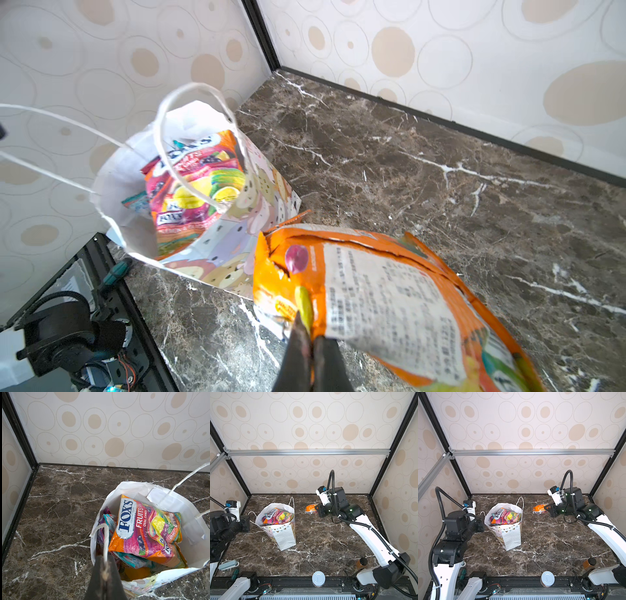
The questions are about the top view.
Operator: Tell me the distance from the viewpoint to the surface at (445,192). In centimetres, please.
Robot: 42.3cm.
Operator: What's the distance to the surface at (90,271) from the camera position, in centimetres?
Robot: 55.7cm.
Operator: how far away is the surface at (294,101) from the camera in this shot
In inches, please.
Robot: 25.7in.
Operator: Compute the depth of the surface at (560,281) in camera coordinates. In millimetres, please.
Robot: 323mm.
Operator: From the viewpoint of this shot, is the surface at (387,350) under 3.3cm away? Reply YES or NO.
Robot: NO.
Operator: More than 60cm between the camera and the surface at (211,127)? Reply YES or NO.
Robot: NO.
